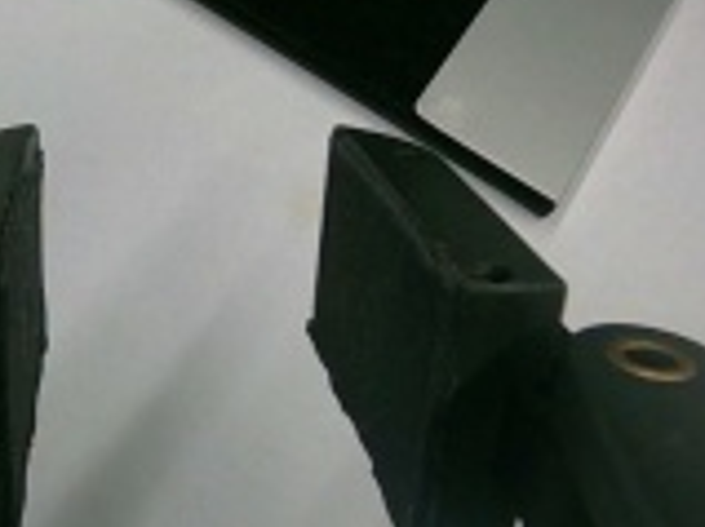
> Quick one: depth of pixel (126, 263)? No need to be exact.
I'd say 15 cm.
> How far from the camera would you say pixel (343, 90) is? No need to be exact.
I'd estimate 18 cm.
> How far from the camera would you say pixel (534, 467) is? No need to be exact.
About 9 cm from the camera.
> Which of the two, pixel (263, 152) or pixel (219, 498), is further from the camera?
Pixel (263, 152).
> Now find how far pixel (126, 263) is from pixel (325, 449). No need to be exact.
Estimated: 4 cm.
